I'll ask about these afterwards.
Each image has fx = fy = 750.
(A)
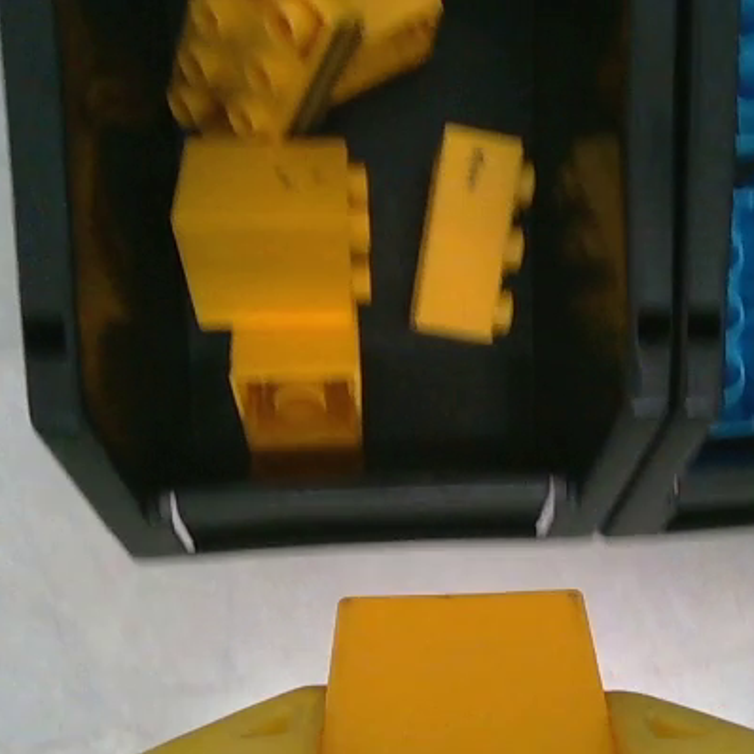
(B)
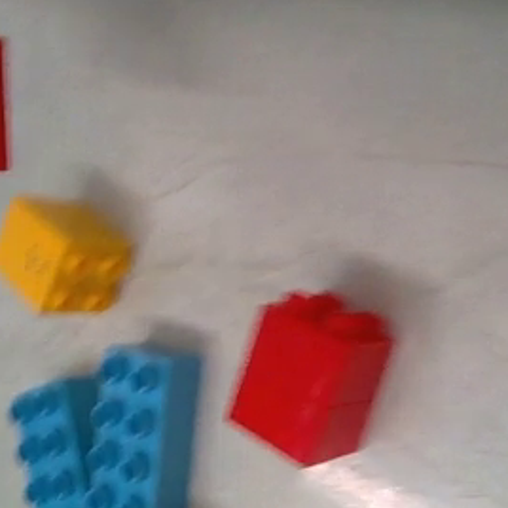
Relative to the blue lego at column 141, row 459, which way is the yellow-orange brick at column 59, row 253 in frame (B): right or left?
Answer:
Left.
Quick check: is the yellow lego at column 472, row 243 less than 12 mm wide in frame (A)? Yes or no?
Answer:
No.
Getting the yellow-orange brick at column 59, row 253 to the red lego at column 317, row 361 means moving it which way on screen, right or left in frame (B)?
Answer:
Right.
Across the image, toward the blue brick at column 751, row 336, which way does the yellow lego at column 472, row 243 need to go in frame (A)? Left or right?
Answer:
Right.
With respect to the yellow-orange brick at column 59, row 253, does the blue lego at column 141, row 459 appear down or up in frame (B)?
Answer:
Down.
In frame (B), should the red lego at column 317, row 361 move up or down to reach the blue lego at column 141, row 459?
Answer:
Down.
